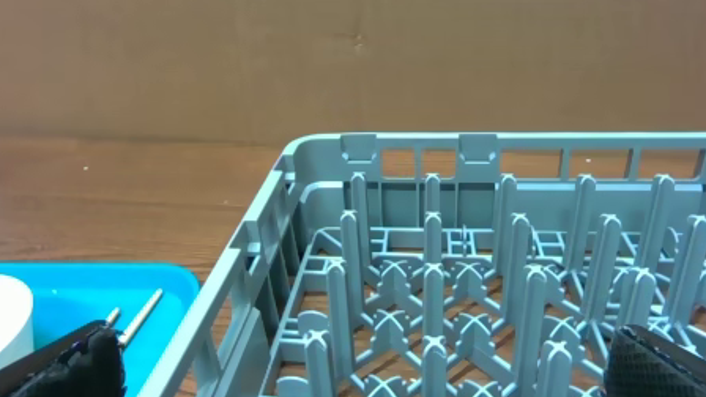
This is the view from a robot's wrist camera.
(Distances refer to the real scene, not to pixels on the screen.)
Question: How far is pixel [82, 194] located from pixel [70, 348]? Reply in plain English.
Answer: Approximately 56.3 cm.

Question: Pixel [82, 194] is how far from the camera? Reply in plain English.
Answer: Somewhere near 58.0 cm.

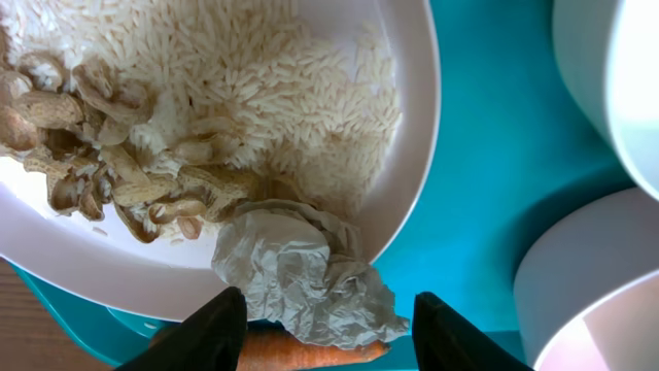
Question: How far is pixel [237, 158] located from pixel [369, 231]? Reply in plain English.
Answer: Approximately 5.8 cm.

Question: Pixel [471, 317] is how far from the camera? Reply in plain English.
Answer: Somewhere near 18.0 cm.

